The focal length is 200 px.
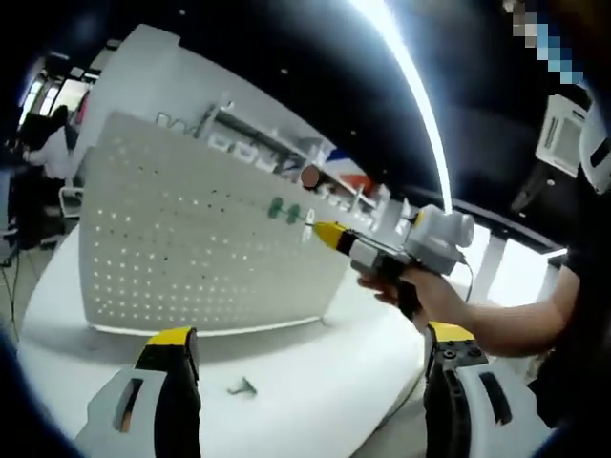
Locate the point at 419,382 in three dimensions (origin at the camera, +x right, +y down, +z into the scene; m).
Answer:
(0.333, 0.447, 0.419)

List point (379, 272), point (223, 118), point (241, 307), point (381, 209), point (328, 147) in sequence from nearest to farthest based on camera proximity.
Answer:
1. point (379, 272)
2. point (241, 307)
3. point (223, 118)
4. point (328, 147)
5. point (381, 209)

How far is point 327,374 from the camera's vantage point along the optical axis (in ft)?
1.295

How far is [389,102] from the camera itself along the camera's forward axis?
7.106 ft

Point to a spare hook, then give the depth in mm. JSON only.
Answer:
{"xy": [242, 386], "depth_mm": 278}

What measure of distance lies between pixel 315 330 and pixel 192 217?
495 millimetres

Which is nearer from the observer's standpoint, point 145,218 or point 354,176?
point 145,218

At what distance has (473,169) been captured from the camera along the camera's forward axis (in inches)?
98.86

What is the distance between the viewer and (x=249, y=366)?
0.338m

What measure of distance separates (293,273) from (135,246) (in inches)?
14.15

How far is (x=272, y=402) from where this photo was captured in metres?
0.267

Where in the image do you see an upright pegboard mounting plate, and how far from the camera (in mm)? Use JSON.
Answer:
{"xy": [191, 248], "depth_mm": 298}

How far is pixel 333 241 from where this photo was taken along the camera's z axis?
0.756 ft

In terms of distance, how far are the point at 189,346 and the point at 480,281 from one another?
18.501ft

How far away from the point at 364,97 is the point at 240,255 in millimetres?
2833

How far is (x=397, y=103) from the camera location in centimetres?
212.1

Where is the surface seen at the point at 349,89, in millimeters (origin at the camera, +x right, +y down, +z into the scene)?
(547, -1929, 2175)

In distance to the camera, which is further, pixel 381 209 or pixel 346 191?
pixel 381 209

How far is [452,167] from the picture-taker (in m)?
2.845
